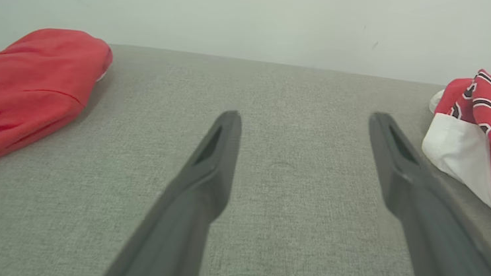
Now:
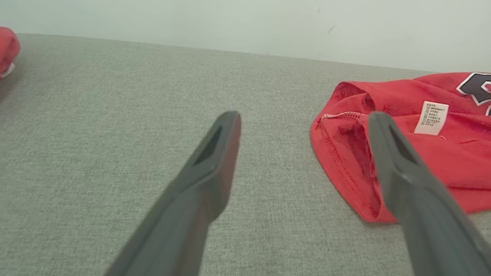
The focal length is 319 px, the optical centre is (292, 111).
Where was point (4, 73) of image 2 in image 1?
[99, 78]
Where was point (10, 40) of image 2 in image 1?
[107, 50]
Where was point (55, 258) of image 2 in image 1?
hidden
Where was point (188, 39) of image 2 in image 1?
[242, 52]
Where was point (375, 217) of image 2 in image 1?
hidden
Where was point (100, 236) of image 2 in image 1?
hidden
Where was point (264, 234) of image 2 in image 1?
[323, 228]
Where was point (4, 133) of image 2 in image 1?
[103, 129]
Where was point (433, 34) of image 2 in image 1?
[479, 52]
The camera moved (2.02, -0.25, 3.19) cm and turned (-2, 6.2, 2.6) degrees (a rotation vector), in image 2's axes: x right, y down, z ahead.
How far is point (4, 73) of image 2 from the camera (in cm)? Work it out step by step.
Same point in image 1: (99, 78)
Lens distortion: too large to triangulate
Estimated depth: about 29.0 cm
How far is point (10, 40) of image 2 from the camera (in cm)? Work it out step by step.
Same point in image 1: (107, 50)
Lens distortion: too large to triangulate
Estimated depth: about 27.8 cm
